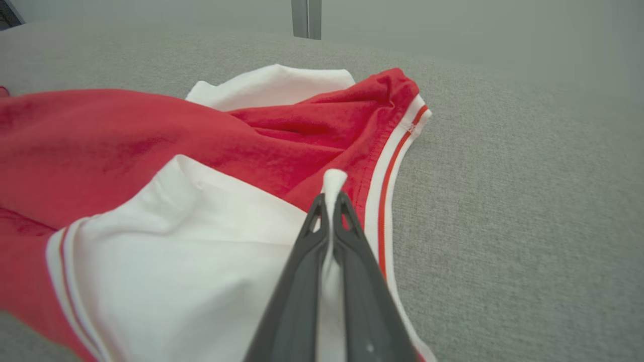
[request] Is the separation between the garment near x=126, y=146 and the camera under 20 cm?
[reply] Yes
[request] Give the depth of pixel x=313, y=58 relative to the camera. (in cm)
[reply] 27 cm
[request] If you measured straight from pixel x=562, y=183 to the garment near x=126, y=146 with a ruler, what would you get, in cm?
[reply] 27 cm
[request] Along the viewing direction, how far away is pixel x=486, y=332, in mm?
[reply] 108 mm
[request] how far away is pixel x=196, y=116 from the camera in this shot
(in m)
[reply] 0.14 m
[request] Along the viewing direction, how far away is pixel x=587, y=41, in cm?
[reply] 48 cm
